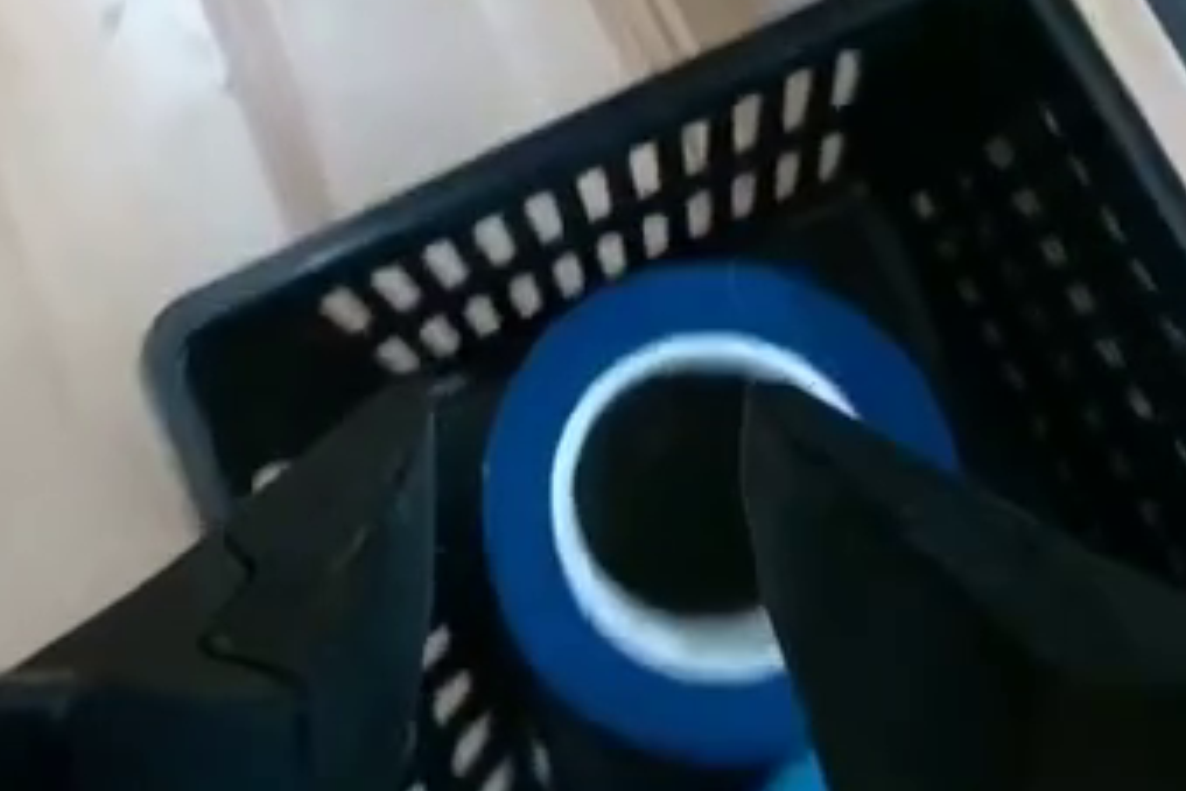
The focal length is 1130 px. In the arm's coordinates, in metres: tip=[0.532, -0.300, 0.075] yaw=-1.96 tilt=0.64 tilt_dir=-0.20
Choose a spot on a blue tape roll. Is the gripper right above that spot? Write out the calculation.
Blue tape roll: pixel (673, 680)
Going straight down, the gripper lands at: (621, 454)
Offset right in the picture ≈ 0.006 m
Offset up in the picture ≈ -0.029 m
Picture right, in the arm's axes = (cos(yaw), sin(yaw)) = (cos(-1.96), sin(-1.96)) = (-0.379, -0.925)
Picture up, in the arm's axes = (-sin(yaw), cos(yaw)) = (0.925, -0.379)
Move = offset right × picture right + offset up × picture up = 0.006 × (-0.379, -0.925) + (-0.029) × (0.925, -0.379) = (-0.029, 0.005) m
New position = tip + move = (0.532, -0.300) + (-0.029, 0.005) = (0.503, -0.295) m
Distance to move = √((-0.029)² + 0.005²) = 0.029 m
Lined up (within 0.02 m)? 0.029 ≥ 0.02, so no
